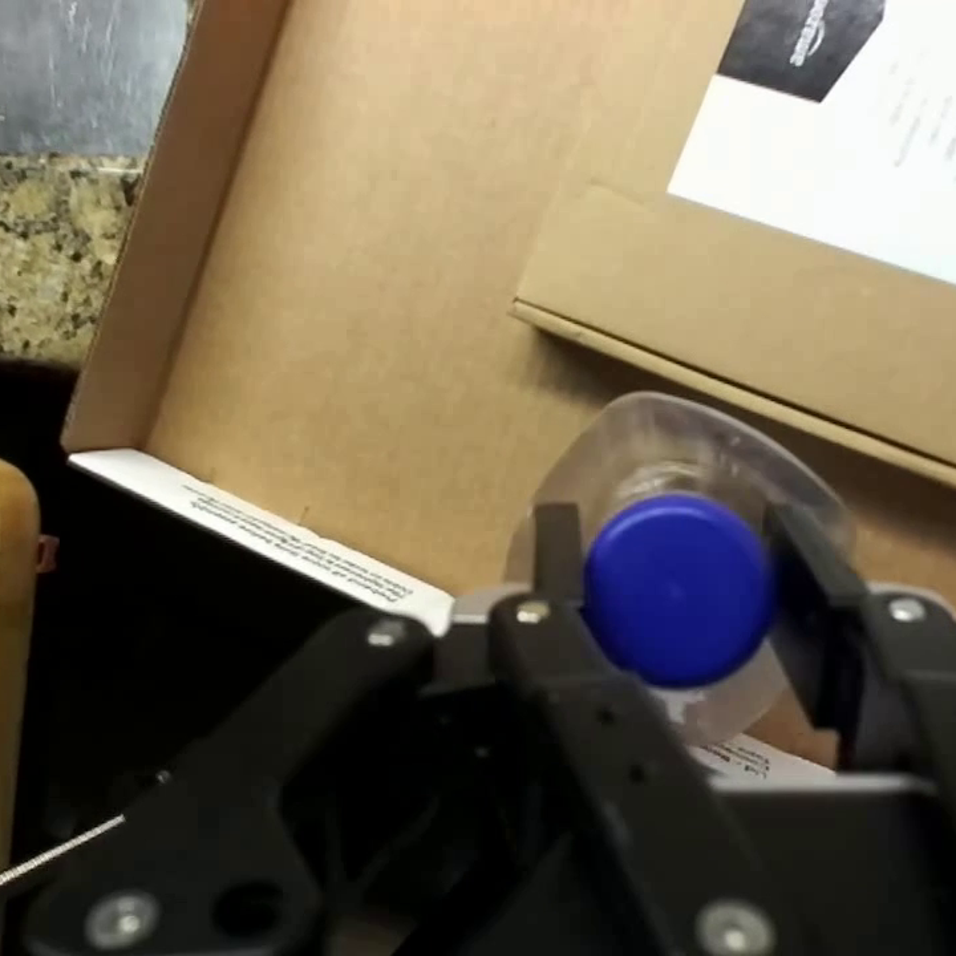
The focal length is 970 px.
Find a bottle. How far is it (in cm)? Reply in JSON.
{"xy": [692, 513], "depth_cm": 15.1}
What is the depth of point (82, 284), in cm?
41.8
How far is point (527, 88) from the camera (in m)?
0.348
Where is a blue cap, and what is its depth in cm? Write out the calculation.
Pixel: (681, 592)
Edges: (680, 494), (680, 687)
Size in the image = 687 − 494 = 193 px
Real size ≈ 3.0 cm
Distance from the camera = focal length × real size ÷ size in the image = 970 × 3.0 ÷ 193 = 15.1 cm
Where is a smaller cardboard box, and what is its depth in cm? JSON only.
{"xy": [846, 217], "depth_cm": 28.7}
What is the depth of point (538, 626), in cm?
12.3
